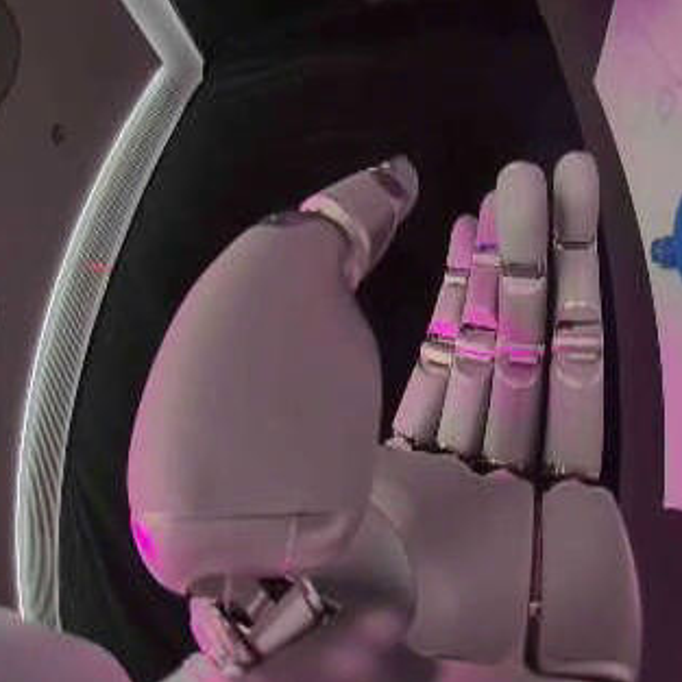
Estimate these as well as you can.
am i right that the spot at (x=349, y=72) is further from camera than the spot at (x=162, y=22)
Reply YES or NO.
NO
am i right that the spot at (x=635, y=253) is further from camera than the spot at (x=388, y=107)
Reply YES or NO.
NO
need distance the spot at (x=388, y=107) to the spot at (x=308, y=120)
roughly 26.1 cm
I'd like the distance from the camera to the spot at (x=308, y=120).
75.9 cm.
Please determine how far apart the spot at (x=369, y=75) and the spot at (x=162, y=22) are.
About 135.3 cm.
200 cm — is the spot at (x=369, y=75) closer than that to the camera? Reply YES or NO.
YES
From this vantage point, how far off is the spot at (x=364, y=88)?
Its depth is about 68.7 cm.
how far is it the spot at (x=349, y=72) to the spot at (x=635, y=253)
The distance is about 85.2 cm.
